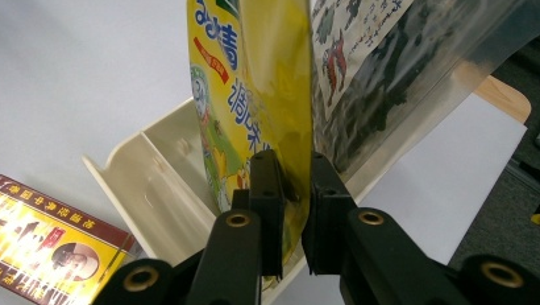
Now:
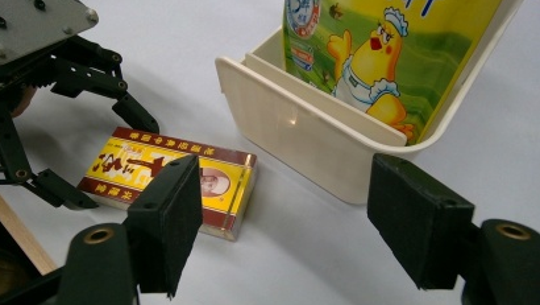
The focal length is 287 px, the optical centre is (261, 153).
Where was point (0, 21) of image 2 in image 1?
out of view
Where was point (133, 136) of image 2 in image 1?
[13, 190]
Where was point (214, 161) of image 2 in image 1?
[89, 237]
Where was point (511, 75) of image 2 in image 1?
[420, 177]
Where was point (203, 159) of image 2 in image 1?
[79, 232]
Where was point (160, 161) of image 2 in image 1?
[32, 227]
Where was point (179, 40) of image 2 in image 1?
[108, 68]
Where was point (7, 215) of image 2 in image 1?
out of view
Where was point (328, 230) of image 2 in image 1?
out of view
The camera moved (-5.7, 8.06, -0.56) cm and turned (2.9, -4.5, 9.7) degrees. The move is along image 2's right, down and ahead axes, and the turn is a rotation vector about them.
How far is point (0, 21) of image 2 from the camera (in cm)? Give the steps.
In image 1: out of view, so can't triangulate
Estimated depth ≈ 13.8 cm
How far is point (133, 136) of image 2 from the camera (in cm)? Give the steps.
In image 1: (13, 190)
Lens distortion: small
Corrected for the turn = (13, 190) rotated by (-2.9, 4.5, -9.7) degrees = (58, 240)
Disparity in y = 240 - 136 = 104 px
Pixels from centre = 240 - 153 = 87 px
Depth = (focal length × move down - pixels from centre × move ahead) / disparity = (287 × 8.06 - 87 × (-0.56)) / 104 = (2313.22 - (-48.72)) / 104 = 2361.94 / 104 = 22.7 cm
